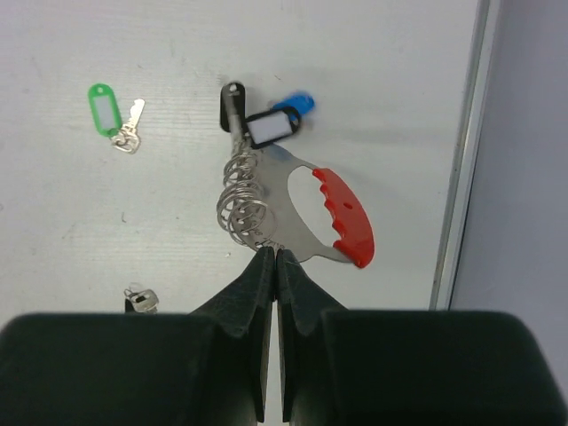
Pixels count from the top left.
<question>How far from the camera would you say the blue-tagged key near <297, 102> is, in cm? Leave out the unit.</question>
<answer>32.3</answer>
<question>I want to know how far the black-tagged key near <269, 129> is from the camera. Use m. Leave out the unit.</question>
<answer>0.285</answer>
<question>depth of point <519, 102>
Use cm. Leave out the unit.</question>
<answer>31.9</answer>
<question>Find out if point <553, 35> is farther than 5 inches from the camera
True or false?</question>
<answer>True.</answer>
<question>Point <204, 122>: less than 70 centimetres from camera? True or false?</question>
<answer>True.</answer>
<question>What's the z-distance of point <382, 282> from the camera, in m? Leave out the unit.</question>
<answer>0.374</answer>
